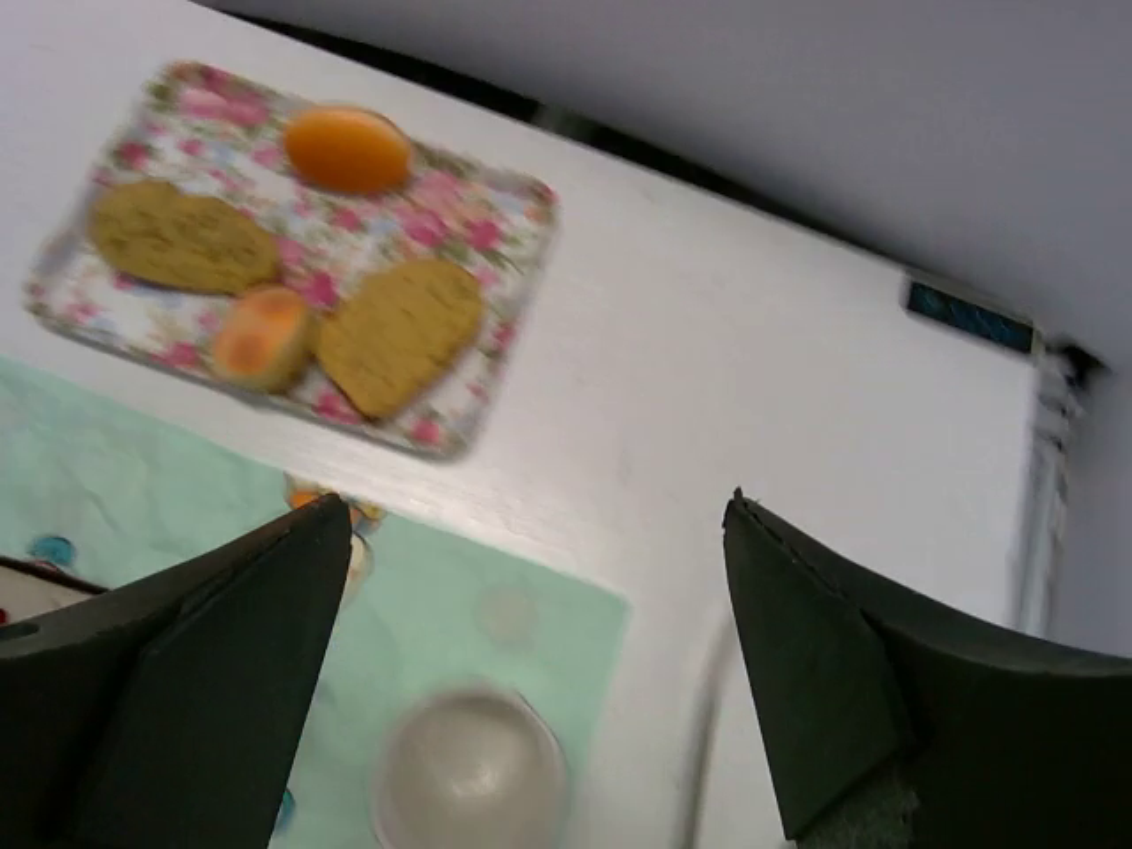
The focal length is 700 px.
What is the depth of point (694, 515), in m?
0.451
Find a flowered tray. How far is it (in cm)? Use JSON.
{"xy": [481, 211], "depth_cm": 48.7}
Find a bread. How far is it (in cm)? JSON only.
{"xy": [398, 335], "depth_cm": 43.1}
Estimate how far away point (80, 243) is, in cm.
44.5
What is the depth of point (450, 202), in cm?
48.6
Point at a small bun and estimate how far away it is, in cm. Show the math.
Position in the image: (267, 336)
Edge pixels: (243, 385), (290, 291)
Size in the image = sqrt((290 - 243)^2 + (385 - 291)^2) = 105 px
True size ≈ 6.2 cm
Depth = focal length * true size / size in the image = 700 * 6.2 / 105 = 41.3 cm
